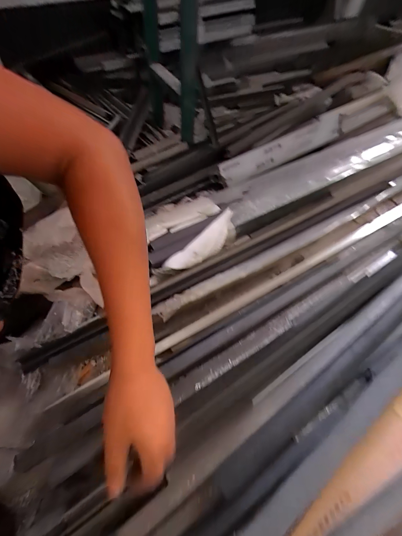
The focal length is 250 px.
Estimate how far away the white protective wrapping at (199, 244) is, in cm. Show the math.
Opposite edges: (164, 270), (231, 211)
True size: about 20.1 cm
Size in the image = sqrt((231 - 164)^2 + (270 - 211)^2) = 89 px
Distance = focal length * true size / size in the image = 250 * 20.1 / 89 = 56.5 cm
